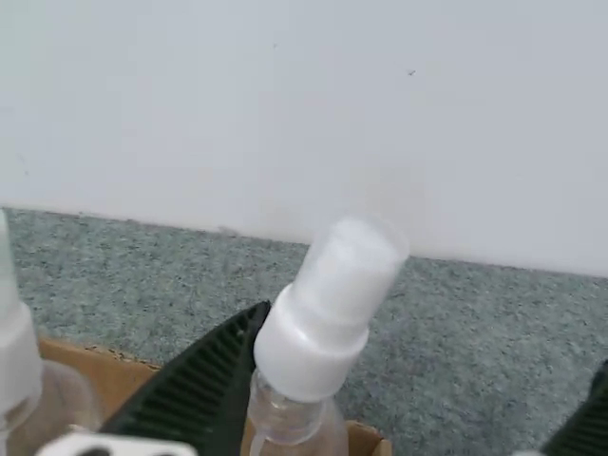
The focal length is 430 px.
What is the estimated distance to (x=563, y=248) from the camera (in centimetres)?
31.6

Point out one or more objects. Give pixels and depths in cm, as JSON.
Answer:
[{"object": "white wall", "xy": [286, 95], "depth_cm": 25.6}]

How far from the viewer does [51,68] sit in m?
0.25

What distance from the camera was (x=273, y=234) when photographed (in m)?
0.32

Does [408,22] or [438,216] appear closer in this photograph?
[408,22]

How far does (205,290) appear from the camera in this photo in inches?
10.76

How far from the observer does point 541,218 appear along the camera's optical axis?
11.89 inches

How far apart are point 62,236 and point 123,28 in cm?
14.7

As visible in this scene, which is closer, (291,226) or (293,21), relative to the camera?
(293,21)

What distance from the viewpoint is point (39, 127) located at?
0.28 meters

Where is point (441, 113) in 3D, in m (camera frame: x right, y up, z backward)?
(0.078, 0.070, -0.259)

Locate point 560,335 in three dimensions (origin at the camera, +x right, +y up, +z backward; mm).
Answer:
(159, -69, -276)

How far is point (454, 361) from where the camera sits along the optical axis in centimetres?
25.3

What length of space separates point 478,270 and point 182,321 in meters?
0.21

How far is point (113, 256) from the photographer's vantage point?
0.942 ft

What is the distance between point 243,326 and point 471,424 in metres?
0.17

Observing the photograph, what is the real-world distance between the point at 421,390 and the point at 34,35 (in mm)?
295
